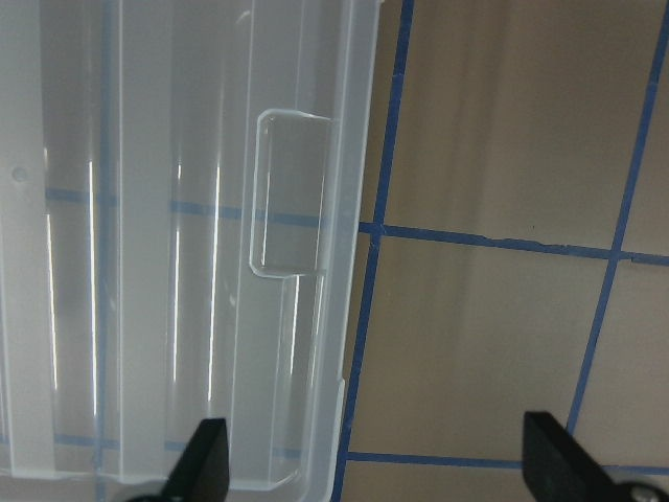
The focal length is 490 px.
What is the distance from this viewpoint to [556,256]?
1.544 feet

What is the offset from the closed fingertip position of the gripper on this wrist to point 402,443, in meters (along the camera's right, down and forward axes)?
(0.057, 0.142, 0.344)

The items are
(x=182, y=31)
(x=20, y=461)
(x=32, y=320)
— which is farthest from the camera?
(x=20, y=461)

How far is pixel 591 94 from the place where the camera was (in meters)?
0.437

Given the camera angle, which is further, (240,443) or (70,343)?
(240,443)

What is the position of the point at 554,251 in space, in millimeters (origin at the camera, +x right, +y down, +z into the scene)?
(210, 0, 469)

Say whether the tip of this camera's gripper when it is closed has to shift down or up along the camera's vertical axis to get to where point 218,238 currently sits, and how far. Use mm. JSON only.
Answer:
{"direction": "up", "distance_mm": 69}

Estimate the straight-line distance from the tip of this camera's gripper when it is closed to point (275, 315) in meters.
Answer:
0.308

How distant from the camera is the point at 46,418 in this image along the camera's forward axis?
0.463 meters

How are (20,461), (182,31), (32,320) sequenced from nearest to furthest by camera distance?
(182,31) < (32,320) < (20,461)

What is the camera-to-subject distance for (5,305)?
43.5 cm

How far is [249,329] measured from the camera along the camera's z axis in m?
0.462

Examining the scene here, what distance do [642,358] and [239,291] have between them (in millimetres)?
419

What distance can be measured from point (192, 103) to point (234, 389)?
0.881ft

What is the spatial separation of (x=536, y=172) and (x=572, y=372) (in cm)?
21.4

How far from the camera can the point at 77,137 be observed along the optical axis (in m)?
0.408

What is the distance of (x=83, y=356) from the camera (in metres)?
0.453

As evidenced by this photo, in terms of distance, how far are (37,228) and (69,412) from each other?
0.179 meters

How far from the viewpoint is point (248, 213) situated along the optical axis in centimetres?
43.6

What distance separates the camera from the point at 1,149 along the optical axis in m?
0.404

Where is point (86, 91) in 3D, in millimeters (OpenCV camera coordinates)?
(-207, -132, 401)

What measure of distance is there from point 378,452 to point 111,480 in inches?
10.68

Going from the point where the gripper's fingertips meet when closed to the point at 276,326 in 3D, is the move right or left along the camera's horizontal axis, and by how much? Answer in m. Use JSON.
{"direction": "left", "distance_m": 0.069}

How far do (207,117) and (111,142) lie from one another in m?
0.084

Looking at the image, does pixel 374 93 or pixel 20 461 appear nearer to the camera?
pixel 374 93

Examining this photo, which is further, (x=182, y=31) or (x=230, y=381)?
(x=230, y=381)

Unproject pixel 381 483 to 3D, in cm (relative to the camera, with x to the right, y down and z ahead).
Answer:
(4.7, 24.6, 51.3)
